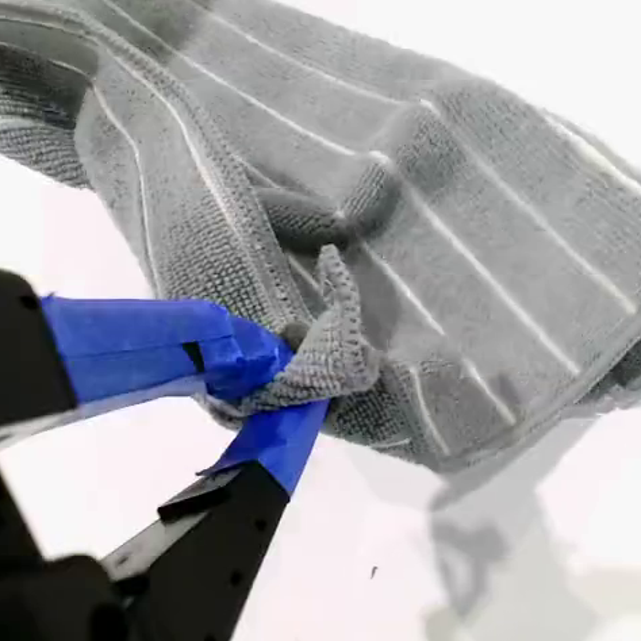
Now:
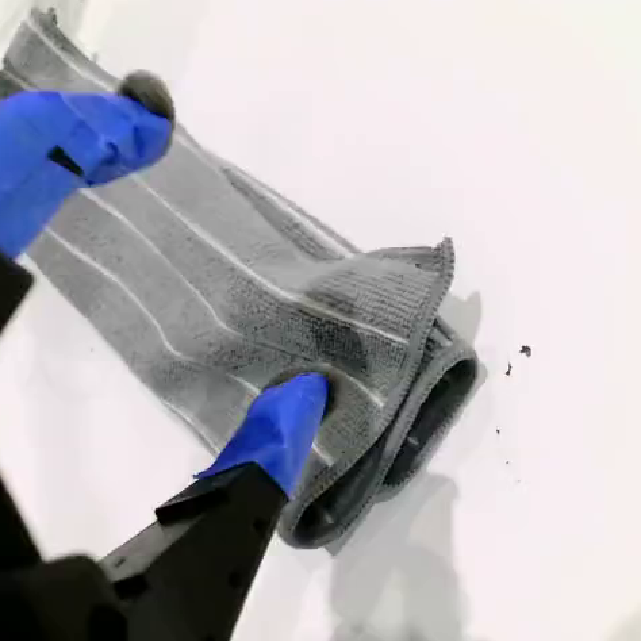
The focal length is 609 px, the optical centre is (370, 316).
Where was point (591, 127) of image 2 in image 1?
out of view
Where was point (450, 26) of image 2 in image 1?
out of view
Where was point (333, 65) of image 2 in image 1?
out of view
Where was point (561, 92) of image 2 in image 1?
out of view
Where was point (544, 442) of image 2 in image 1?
out of view
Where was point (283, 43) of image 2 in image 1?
out of view
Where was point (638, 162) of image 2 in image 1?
out of view
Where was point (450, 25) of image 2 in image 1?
out of view
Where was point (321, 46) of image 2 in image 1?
out of view
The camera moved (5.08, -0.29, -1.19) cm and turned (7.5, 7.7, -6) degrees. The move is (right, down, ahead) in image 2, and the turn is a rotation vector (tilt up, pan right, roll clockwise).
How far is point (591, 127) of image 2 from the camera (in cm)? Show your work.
In image 1: out of view, so can't triangulate
Estimated depth ≈ 19.6 cm
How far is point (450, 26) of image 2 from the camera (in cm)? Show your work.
In image 1: out of view, so can't triangulate
Estimated depth ≈ 22.7 cm
